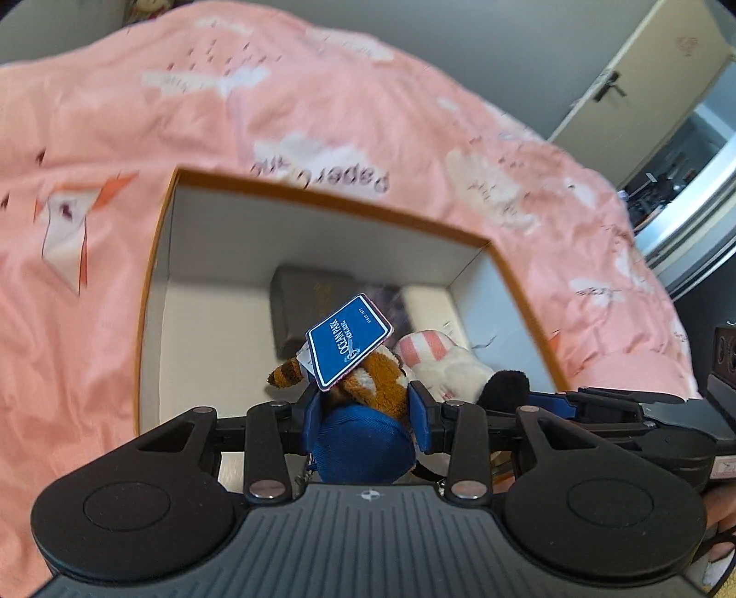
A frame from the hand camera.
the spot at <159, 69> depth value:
31.7 centimetres.
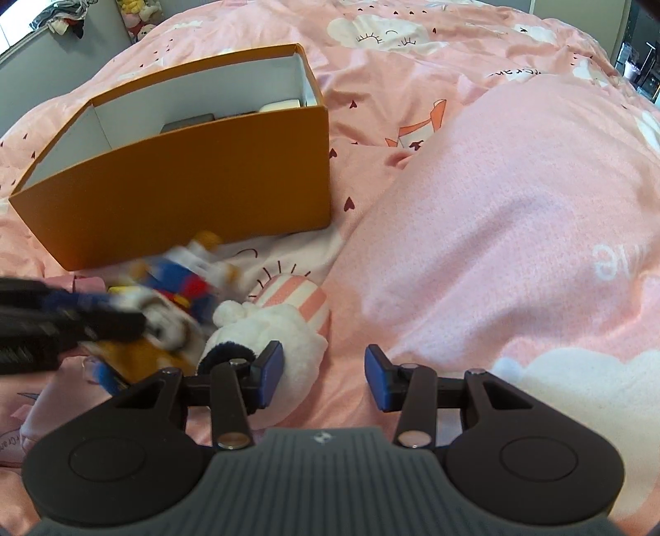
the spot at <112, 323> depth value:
13.2 centimetres.
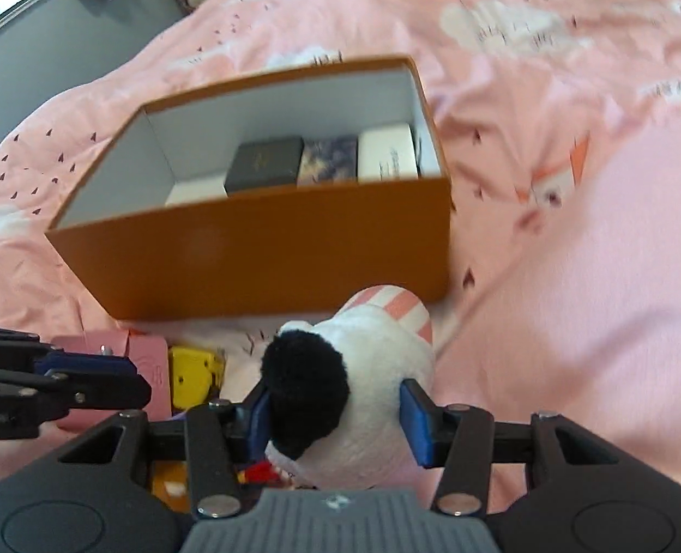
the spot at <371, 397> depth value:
12.4 centimetres.
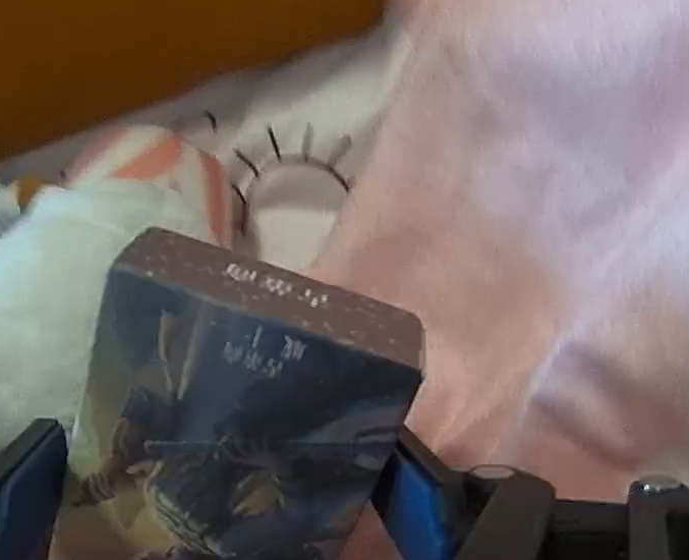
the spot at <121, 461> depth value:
11.7 centimetres.
